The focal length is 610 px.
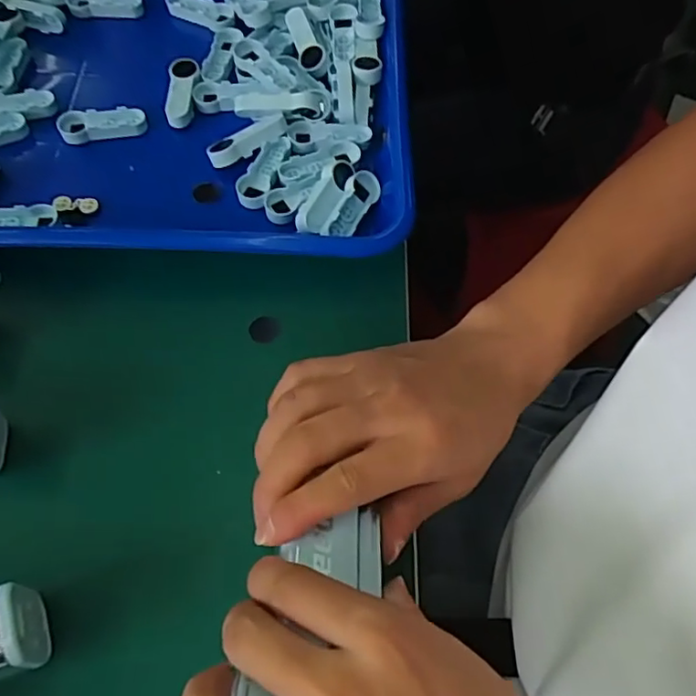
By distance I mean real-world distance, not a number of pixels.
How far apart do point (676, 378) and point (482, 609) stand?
6.17 inches

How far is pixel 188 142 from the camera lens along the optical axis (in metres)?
0.368

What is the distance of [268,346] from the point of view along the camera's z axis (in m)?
0.314

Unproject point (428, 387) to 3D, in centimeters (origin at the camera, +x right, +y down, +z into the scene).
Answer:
(3.4, 1.7, 25.2)

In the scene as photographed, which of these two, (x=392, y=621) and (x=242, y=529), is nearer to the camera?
(x=392, y=621)

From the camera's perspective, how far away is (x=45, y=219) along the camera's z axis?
336 mm

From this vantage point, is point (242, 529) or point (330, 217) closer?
point (242, 529)

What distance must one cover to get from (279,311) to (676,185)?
0.698 feet

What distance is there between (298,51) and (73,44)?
155 millimetres

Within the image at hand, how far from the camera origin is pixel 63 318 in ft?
1.042

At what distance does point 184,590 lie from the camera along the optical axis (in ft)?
0.847

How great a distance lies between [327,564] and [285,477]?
0.120 ft

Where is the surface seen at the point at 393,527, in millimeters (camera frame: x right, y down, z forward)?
(19, 74, 251)

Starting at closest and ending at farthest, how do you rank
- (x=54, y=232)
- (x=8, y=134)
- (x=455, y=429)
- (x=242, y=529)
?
(x=455, y=429)
(x=242, y=529)
(x=54, y=232)
(x=8, y=134)

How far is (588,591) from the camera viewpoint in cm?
25.2

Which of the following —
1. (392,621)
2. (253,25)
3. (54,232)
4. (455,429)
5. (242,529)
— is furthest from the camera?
(253,25)

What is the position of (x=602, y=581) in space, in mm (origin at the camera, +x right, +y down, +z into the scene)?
(105, 96, 250)

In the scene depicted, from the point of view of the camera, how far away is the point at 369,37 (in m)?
0.380

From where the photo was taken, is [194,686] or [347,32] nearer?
[194,686]

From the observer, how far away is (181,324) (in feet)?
1.039

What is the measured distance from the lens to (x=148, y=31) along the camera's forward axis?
0.416m

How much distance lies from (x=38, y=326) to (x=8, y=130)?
13.1 centimetres

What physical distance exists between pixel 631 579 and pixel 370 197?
0.229m
